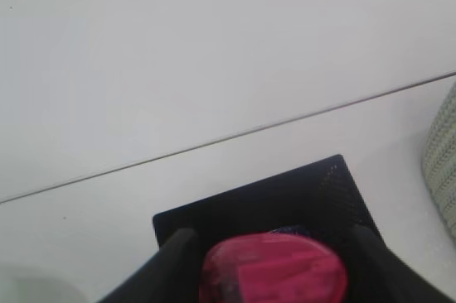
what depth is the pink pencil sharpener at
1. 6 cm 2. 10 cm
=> 2
